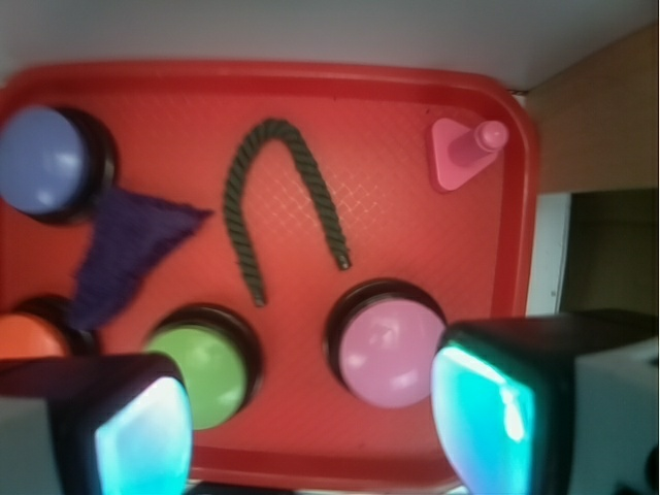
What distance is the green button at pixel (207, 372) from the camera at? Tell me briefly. The depth is 215 mm.
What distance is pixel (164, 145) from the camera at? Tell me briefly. The depth is 237 mm.
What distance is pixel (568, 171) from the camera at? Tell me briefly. The depth is 200 mm.
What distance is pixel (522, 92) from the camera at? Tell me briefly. The depth is 239 mm.
